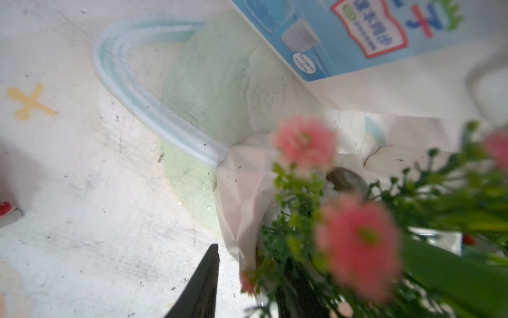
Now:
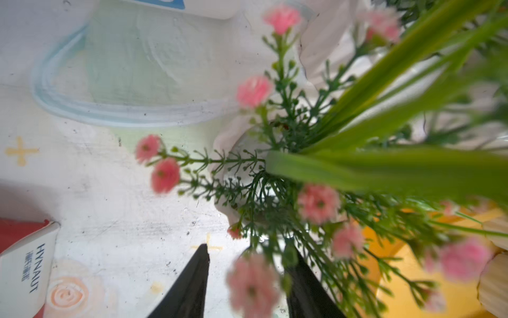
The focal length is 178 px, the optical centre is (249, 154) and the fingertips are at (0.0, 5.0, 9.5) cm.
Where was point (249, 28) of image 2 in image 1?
[337, 124]
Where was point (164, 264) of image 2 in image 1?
[125, 313]
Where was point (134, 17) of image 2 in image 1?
[251, 49]
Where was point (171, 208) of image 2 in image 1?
[171, 254]
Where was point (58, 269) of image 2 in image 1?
out of view
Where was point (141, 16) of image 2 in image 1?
[258, 53]
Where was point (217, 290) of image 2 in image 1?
out of view
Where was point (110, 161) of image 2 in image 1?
[137, 173]
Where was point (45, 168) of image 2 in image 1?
[50, 138]
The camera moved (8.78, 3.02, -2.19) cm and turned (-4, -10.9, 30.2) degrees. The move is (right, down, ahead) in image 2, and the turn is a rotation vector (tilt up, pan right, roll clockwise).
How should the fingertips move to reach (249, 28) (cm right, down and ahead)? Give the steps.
In image 1: (337, 124)
Lens distortion: small
Corrected for the turn = (337, 124) rotated by (4, 10.9, -30.2) degrees = (349, 52)
Shift in x = 349 - 249 = 100 px
Pixels from centre = 349 - 249 = 100 px
Depth = (focal length * move right - pixels from centre * move ahead) / shift = (178 * 8.78 - 100 * (-2.19)) / 100 = (1562.84 - (-219)) / 100 = 1781.84 / 100 = 17.8 cm
Right of the camera: about 0.0 cm
Down from the camera: about -11.8 cm
Offset = (right, down, depth) - fingertips = (0.0, -11.8, 17.8) - (0.0, 5.0, 9.5) = (0.0, -16.8, 8.3) cm
Between the fingers? no
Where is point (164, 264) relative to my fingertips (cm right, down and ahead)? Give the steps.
In image 1: (125, 313)
Lens distortion: small
Corrected for the turn = (125, 313) rotated by (4, 10.9, -30.2) degrees = (253, 311)
Shift in x = 253 - 164 = 89 px
Pixels from centre = 253 - 249 = 4 px
Depth = (focal length * move right - pixels from centre * move ahead) / shift = (178 * 8.78 - 4 * (-2.19)) / 89 = (1562.84 - (-8.76)) / 89 = 1571.6 / 89 = 17.7 cm
Right of the camera: about -8.4 cm
Down from the camera: about 10.2 cm
Offset = (right, down, depth) - fingertips = (-8.4, 10.2, 17.7) - (0.0, 5.0, 9.5) = (-8.4, 5.2, 8.2) cm
Between the fingers? no
